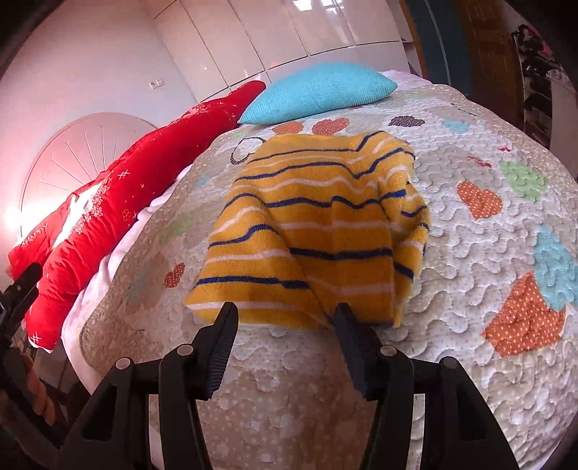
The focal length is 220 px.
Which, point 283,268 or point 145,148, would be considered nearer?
point 283,268

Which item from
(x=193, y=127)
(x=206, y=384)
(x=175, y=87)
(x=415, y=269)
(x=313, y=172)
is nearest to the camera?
(x=206, y=384)

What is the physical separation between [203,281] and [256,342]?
67mm

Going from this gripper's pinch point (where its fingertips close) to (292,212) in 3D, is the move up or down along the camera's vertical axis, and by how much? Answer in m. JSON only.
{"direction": "up", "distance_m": 0.065}

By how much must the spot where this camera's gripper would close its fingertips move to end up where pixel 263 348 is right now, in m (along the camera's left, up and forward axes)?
(0.019, -0.042, 0.034)

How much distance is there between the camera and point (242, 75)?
5.380 feet

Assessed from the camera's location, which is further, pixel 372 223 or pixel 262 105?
pixel 262 105

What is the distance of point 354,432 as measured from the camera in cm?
9.8

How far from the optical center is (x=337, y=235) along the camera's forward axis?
0.14 m

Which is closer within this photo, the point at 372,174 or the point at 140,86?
the point at 372,174

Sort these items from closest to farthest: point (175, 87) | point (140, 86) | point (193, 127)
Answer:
point (193, 127) < point (140, 86) < point (175, 87)

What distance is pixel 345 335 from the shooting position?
90 millimetres

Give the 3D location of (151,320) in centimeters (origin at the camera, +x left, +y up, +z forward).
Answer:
(17.2, -9.2, 23.7)

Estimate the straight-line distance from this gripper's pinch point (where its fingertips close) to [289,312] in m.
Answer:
0.01

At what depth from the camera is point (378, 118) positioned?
0.37 m

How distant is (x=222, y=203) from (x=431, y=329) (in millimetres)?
354

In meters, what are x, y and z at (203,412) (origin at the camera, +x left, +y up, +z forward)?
(0.067, -0.134, 0.136)

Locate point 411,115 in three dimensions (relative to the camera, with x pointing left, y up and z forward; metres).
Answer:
(-0.263, 0.279, 0.344)

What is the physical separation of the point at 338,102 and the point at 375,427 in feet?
2.02

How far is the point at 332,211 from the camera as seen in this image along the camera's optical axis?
0.490 feet

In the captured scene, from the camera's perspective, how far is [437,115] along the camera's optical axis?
306 millimetres

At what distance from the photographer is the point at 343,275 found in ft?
0.41

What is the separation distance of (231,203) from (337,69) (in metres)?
0.51

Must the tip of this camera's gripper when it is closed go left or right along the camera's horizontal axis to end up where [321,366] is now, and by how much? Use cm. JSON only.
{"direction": "right", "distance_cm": 2.4}

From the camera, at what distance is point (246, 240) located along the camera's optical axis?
18.2 centimetres

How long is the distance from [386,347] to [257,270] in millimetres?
111

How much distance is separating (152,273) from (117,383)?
310mm
